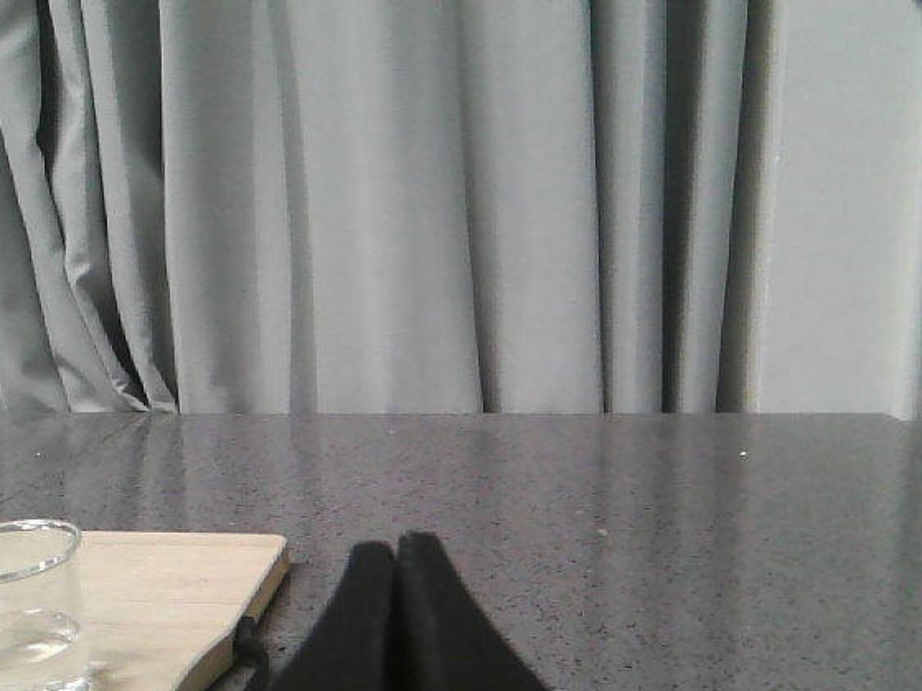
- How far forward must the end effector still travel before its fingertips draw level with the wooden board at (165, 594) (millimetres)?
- 218 millimeters
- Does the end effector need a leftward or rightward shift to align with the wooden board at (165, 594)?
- left
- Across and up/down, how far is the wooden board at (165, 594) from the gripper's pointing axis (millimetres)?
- left: 106 millimeters, down: 154 millimeters
